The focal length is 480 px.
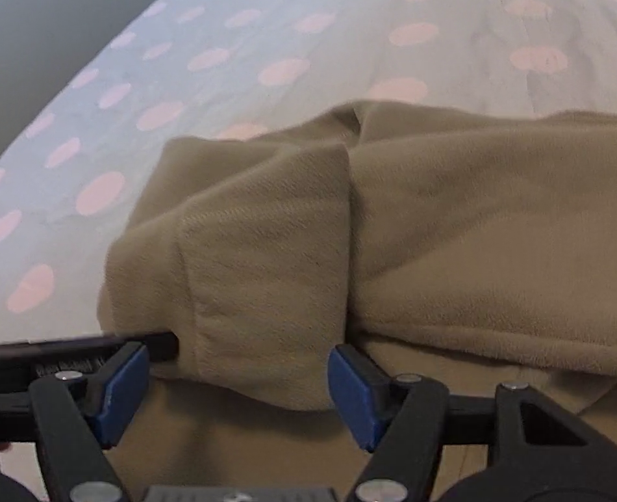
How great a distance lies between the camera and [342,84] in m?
0.569

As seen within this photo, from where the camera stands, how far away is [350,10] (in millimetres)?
701

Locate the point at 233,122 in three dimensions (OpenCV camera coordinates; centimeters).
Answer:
(-9.0, -15.8, 57.9)

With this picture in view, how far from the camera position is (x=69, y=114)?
0.778 metres

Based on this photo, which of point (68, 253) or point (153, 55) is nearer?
point (68, 253)

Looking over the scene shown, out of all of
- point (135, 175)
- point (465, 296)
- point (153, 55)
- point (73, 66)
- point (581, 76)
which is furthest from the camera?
point (73, 66)

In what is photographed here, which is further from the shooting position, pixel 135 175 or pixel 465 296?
pixel 135 175

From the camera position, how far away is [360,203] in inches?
12.09

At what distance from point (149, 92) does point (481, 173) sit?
59.0 cm

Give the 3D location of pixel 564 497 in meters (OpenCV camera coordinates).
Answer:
(0.038, 0.035, 0.056)

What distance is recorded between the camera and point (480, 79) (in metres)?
0.504

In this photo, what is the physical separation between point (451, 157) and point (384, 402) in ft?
0.779

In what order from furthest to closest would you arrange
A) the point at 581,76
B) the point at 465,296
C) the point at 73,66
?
the point at 73,66 → the point at 581,76 → the point at 465,296

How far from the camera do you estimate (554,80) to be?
0.470m

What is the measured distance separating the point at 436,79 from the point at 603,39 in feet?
0.803

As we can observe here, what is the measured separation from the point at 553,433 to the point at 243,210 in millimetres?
217

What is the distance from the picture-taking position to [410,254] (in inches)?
11.44

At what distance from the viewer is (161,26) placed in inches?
36.47

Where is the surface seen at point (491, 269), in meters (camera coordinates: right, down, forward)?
(0.107, 0.011, 0.270)

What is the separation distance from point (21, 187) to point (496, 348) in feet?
2.278

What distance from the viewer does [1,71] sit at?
4.565ft

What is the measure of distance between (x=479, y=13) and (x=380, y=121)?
1.290 ft
